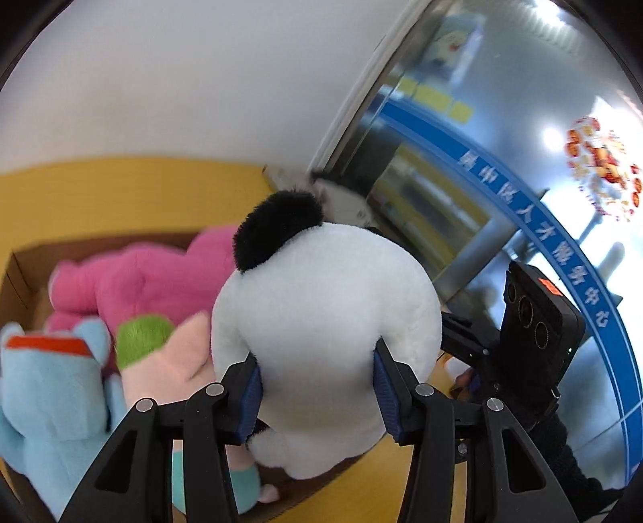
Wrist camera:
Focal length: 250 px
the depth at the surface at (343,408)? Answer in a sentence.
From the viewpoint of this photo, the surface at (343,408) is 9.7 cm away.
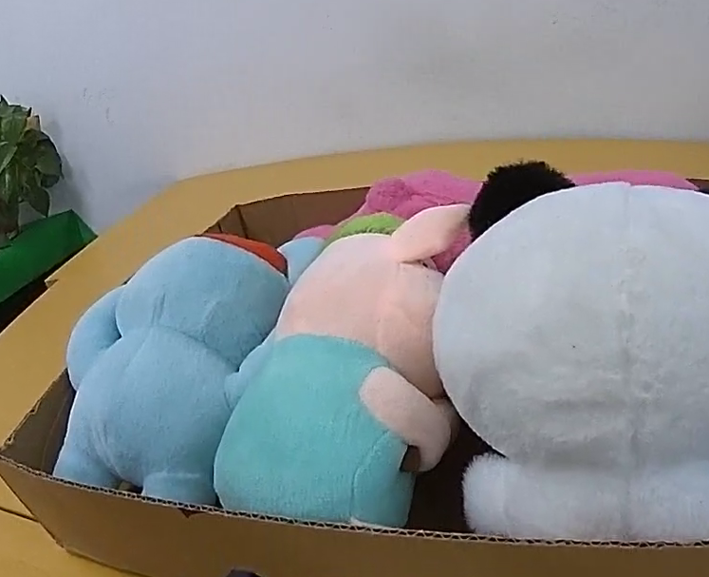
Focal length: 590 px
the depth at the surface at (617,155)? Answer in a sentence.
From the viewpoint of this photo, the surface at (617,155) is 75.2 cm away.
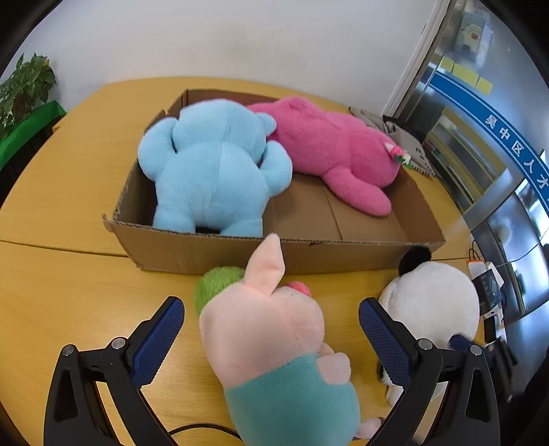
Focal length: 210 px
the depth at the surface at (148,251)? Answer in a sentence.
From the viewpoint of this photo, the surface at (148,251) is 16.4 cm away.
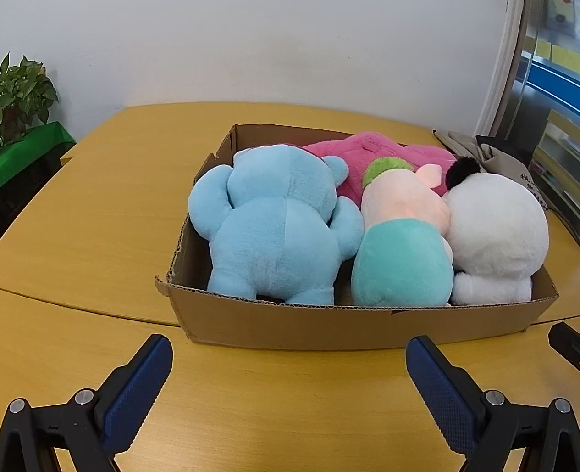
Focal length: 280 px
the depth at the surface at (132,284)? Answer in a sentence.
From the viewpoint of this photo, the surface at (132,284) is 28.6 cm away.
